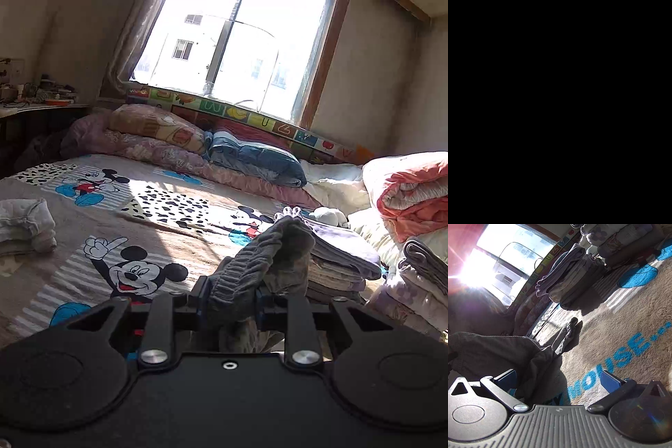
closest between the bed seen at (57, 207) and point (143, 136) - the bed seen at (57, 207)
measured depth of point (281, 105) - 171 cm
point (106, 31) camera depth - 131 cm
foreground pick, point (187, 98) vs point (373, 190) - point (373, 190)
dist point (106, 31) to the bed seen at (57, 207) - 157 cm
